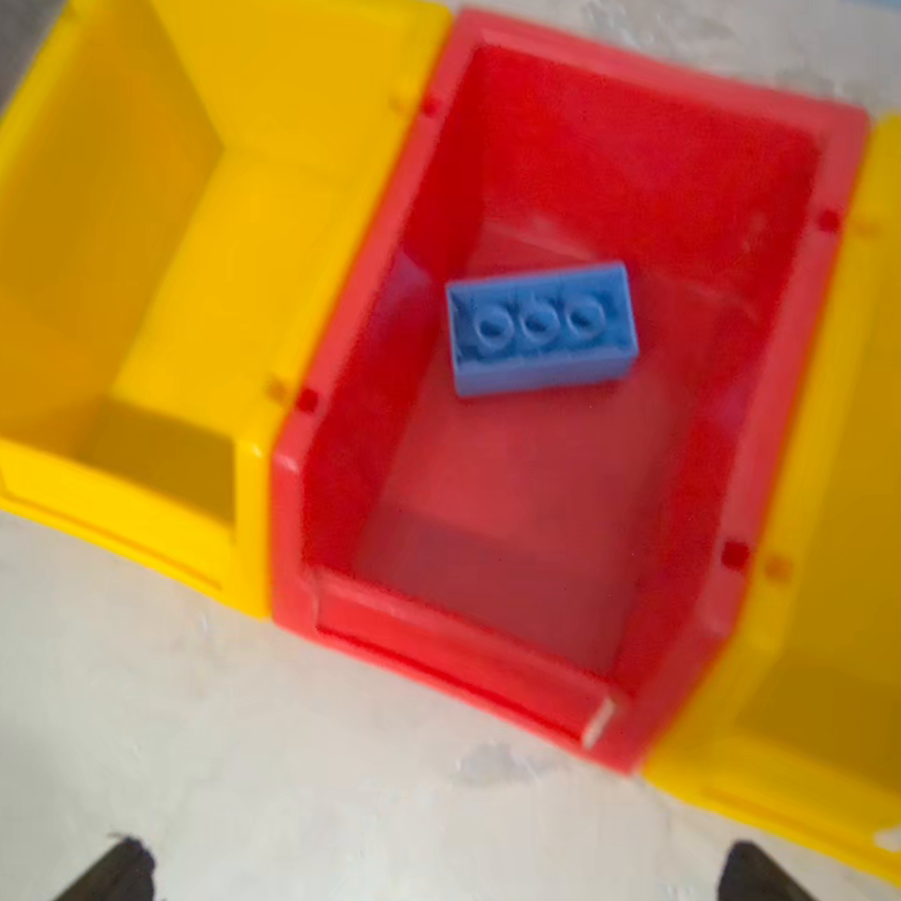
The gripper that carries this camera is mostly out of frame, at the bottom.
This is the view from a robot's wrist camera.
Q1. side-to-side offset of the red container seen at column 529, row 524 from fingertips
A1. right: 36 millimeters

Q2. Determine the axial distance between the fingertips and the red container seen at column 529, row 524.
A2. 141 millimeters

